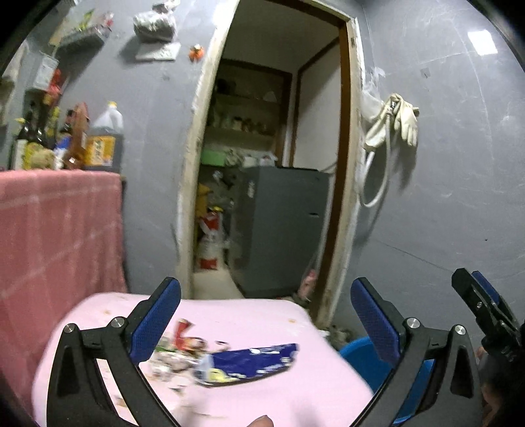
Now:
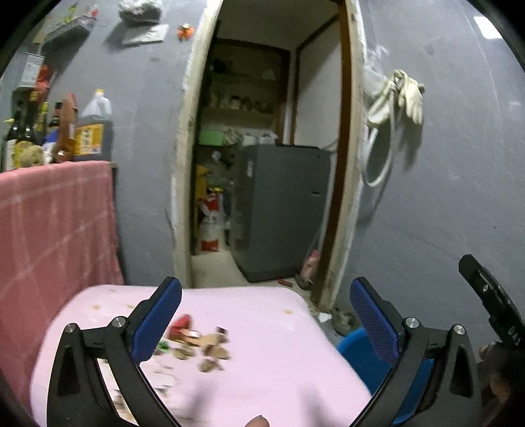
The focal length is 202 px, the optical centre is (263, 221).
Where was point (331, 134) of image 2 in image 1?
[329, 156]
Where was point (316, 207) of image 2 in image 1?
[314, 228]
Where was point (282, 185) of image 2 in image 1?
[281, 206]
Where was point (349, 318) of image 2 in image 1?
[346, 334]
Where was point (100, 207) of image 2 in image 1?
[110, 218]
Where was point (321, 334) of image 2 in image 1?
[325, 342]
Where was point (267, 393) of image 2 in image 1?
[276, 390]
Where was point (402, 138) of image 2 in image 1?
[397, 160]
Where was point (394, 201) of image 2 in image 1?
[390, 221]
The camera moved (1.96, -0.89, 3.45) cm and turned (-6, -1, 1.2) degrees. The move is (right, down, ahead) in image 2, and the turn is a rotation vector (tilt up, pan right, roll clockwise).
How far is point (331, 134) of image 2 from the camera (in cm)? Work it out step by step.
Same point in image 1: (329, 156)
Lens distortion: too large to triangulate
Depth ≈ 121.2 cm
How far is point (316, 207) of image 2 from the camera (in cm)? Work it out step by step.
Same point in image 1: (314, 228)
Lens distortion: small
With the camera's turn undone = (314, 228) rotated by (6, 1, -1.2) degrees = (318, 206)
Shift in x = 318 - 316 = 2 px, too small to triangulate
Depth ≈ 124.4 cm
